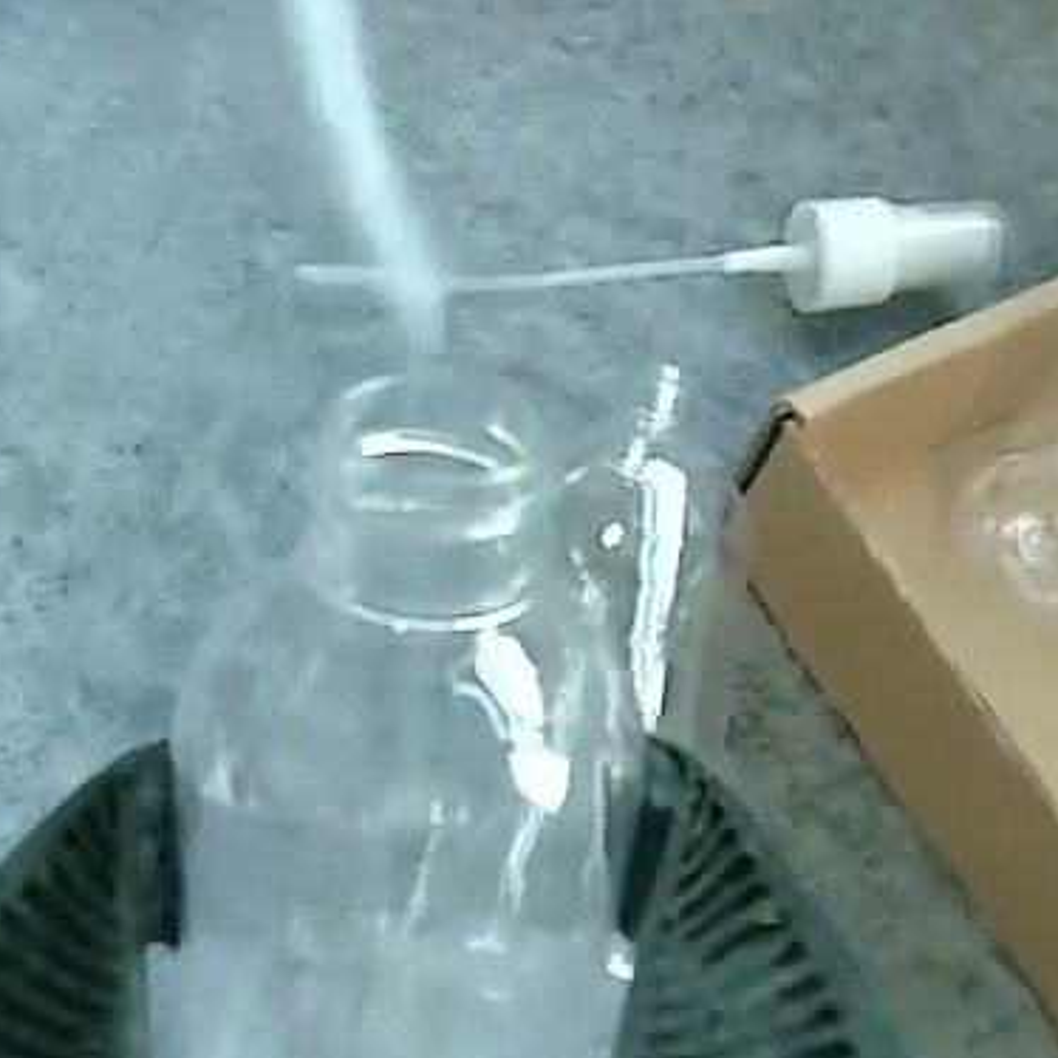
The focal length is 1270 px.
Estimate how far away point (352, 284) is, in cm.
26.4
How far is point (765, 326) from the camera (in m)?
0.27
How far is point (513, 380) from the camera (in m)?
0.26
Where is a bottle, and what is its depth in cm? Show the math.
Position in the image: (649, 513)
Opposite edges: (608, 422), (732, 707)
Apparent size = √((732 - 608)² + (707 - 422)²) = 311 px
Real size ≈ 6.1 cm
Depth = focal length · real size / apparent size = 1270 · 6.1 / 311 = 24.9 cm
